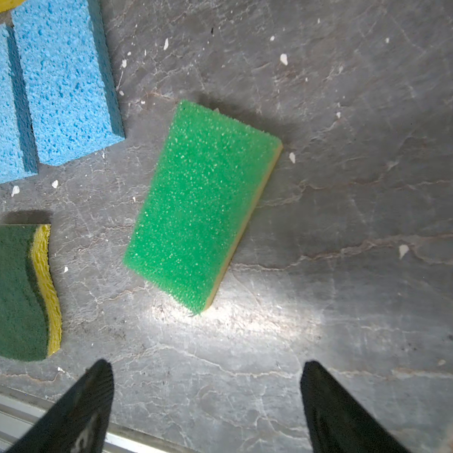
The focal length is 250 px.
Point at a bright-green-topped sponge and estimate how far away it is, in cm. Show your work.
Pixel: (202, 204)
Edges: (158, 287), (234, 119)
Span in the image = sqrt((234 - 158)^2 + (287 - 119)^2) = 184 px
True span: about 11.2 cm
Depth = focal length * true span / span in the image = 250 * 11.2 / 184 = 15.2 cm
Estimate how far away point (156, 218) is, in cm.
17.1
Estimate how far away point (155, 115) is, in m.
0.188
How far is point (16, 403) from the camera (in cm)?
26.3
